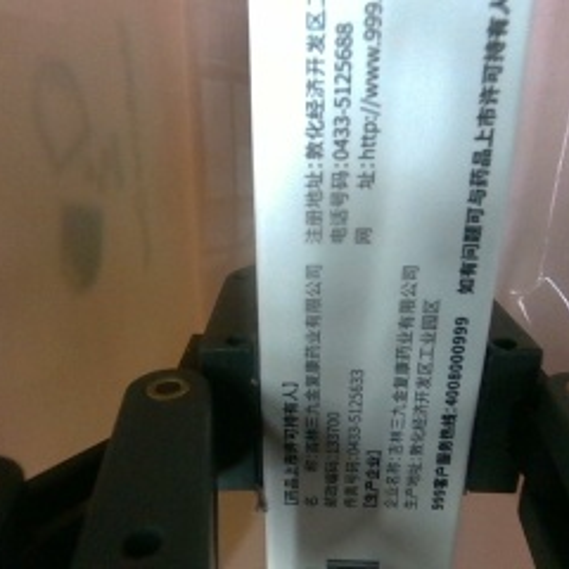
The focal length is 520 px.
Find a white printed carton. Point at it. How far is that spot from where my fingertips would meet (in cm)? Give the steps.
Where the fingertips would meet: at (336, 314), depth ≈ 11.2 cm
White printed carton: at (375, 238), depth ≈ 6.6 cm
Forward = object depth - fingertip depth = 6.6 - 11.2 = -4.6 cm
Right of the fingertips ≈ 0.1 cm
Down from the fingertips ≈ -1.2 cm
Distance = √(forward² + right² + down²) = √((-4.6)² + 0.1² + (-1.2)²) = 4.8 cm
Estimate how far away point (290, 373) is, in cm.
7.4
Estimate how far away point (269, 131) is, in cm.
6.2
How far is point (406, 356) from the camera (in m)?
0.07
